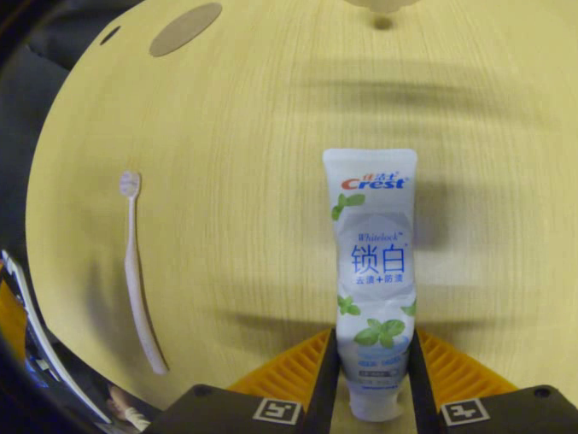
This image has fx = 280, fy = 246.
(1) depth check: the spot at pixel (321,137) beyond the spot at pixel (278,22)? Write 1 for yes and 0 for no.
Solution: 0
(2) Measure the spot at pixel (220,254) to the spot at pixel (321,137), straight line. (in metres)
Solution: Looks like 0.089 m.
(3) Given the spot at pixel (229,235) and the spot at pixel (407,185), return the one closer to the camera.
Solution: The spot at pixel (407,185) is nearer the lens.
